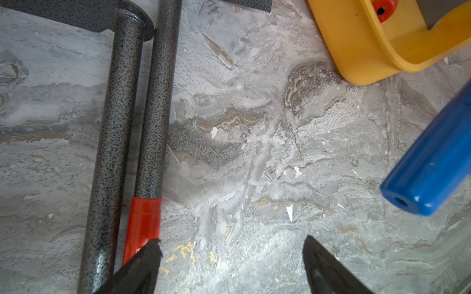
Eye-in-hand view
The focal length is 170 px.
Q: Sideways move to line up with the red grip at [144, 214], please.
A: left: 72 mm
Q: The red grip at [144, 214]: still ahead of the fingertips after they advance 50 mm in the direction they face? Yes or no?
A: no
